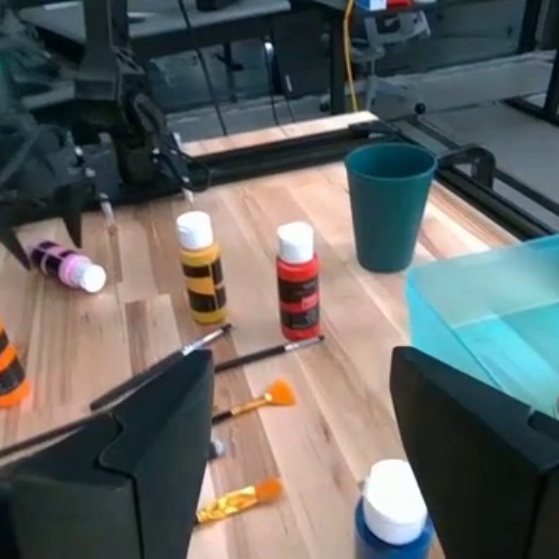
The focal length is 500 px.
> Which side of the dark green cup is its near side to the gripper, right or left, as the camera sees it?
Left
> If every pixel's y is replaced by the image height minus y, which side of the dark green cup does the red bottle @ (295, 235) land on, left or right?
Left
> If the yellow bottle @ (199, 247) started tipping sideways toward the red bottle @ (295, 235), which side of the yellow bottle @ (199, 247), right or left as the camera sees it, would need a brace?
Right
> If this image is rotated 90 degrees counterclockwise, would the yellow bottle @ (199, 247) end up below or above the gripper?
Below
